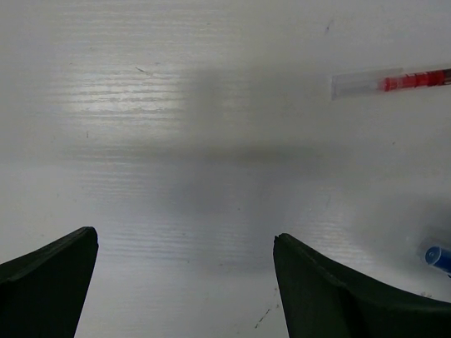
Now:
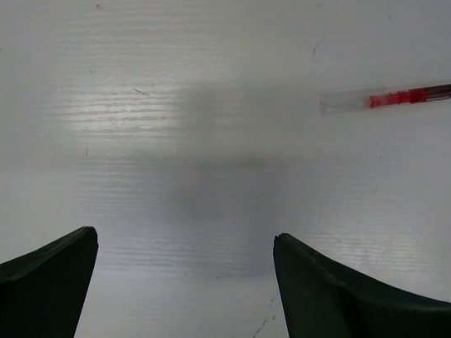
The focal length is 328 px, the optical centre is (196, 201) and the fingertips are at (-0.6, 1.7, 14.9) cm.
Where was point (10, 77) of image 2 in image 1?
[7, 54]
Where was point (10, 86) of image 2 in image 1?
[8, 63]
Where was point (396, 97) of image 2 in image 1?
[413, 79]
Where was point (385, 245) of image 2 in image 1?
[394, 235]
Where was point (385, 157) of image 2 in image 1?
[399, 145]
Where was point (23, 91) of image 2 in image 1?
[21, 69]
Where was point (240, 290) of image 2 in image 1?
[243, 277]
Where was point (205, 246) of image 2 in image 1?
[208, 232]
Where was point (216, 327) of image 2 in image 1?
[218, 315]
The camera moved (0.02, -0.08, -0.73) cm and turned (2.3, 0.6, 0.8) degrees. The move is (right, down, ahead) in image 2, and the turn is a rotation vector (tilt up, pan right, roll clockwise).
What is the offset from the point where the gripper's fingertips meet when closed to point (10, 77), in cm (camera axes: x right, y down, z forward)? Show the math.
Match in image 1: (7, 54)
Lens distortion: small
With the camera's turn undone = (7, 54) rotated by (-2.3, -0.6, -0.8) degrees = (4, 71)
Shift in x = 4 - 10 = -6 px, too small to triangulate
Depth ≈ 21.2 cm
Right of the camera ≈ -12.2 cm
Down from the camera ≈ -8.1 cm
From the fingertips = (right, down, depth) - fingertips = (-12.2, -8.1, 21.2) - (-0.6, 1.7, 14.9) = (-11.6, -9.8, 6.3) cm
Between the fingers? no
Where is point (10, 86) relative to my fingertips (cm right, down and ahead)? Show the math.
Match in image 1: (8, 63)
Lens distortion: small
With the camera's turn undone = (8, 63) rotated by (-2.3, -0.6, -0.8) degrees = (5, 80)
Shift in y = 80 - 86 = -6 px, too small to triangulate
Depth ≈ 21.3 cm
Right of the camera ≈ -12.2 cm
Down from the camera ≈ -7.6 cm
From the fingertips = (right, down, depth) - fingertips = (-12.2, -7.6, 21.3) - (-0.6, 1.7, 14.9) = (-11.6, -9.3, 6.4) cm
Between the fingers? no
